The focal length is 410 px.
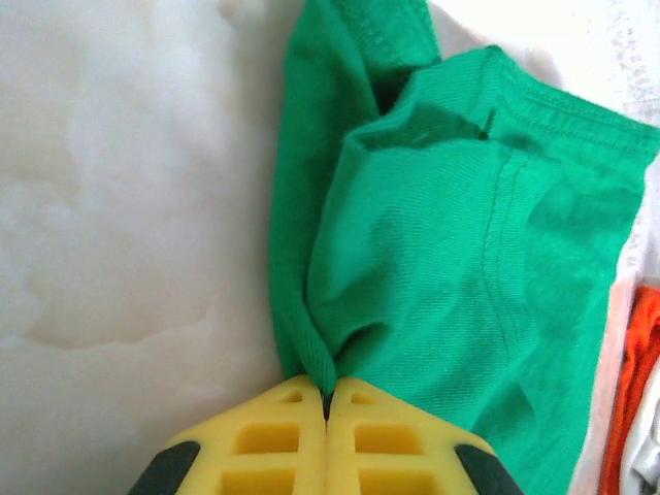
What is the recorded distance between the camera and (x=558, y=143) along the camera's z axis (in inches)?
6.75

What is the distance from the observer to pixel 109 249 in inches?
2.57

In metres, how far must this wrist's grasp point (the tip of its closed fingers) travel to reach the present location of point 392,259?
0.04

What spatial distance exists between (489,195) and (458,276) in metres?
0.03

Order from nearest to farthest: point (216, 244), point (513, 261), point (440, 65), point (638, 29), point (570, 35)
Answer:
point (216, 244) → point (440, 65) → point (513, 261) → point (570, 35) → point (638, 29)

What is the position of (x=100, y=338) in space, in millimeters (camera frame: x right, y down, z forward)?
(-36, 14, 65)

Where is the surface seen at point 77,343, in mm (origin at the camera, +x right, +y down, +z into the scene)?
(-38, 15, 63)

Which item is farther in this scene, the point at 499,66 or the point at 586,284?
the point at 586,284

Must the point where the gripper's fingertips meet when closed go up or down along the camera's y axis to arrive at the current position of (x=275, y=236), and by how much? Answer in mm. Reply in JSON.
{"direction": "up", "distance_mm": 37}

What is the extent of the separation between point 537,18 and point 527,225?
92 mm

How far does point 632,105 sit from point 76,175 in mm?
389

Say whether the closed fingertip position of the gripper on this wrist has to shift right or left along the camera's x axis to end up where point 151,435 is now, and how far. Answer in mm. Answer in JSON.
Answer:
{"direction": "left", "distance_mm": 32}

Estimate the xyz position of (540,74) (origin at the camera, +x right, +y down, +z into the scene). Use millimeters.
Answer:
(99, -80, 183)

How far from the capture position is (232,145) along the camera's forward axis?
0.08 meters

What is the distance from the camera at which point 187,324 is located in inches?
2.97

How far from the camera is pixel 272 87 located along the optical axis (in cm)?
8.4

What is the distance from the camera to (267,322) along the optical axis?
88 mm

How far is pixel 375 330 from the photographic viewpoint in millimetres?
99

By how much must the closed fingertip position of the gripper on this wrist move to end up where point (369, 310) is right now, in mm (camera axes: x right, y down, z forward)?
(10, -20, 1)

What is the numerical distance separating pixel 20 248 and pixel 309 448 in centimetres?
5.2

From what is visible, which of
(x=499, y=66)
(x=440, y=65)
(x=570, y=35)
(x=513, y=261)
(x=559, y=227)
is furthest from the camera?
(x=570, y=35)

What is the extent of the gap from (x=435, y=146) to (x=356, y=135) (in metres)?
0.03

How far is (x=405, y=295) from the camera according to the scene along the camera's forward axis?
0.11 metres

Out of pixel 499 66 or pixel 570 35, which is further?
pixel 570 35

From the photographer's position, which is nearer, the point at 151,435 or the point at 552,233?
the point at 151,435

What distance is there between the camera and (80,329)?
6.3cm

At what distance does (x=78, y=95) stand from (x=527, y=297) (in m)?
0.17
